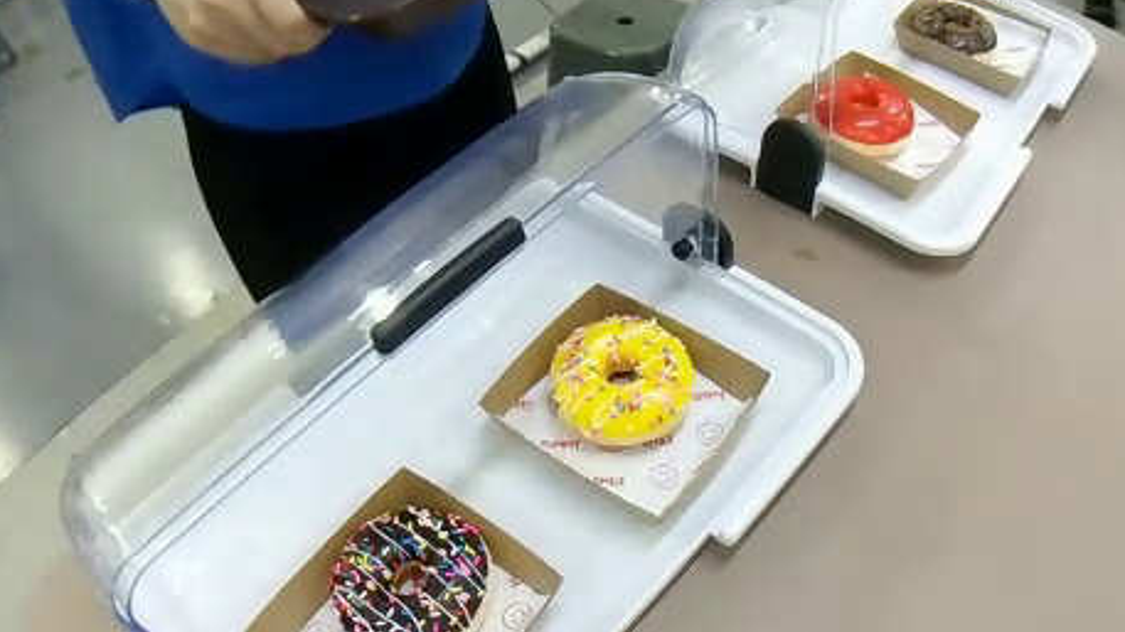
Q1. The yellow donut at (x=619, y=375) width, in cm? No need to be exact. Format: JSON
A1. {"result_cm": 9}

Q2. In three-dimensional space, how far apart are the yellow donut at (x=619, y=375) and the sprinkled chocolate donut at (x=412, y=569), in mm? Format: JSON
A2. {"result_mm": 194}

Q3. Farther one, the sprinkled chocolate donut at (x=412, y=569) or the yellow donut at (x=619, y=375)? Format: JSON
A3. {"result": "yellow donut"}

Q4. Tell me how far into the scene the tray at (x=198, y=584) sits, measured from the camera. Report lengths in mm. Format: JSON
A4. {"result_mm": 549}

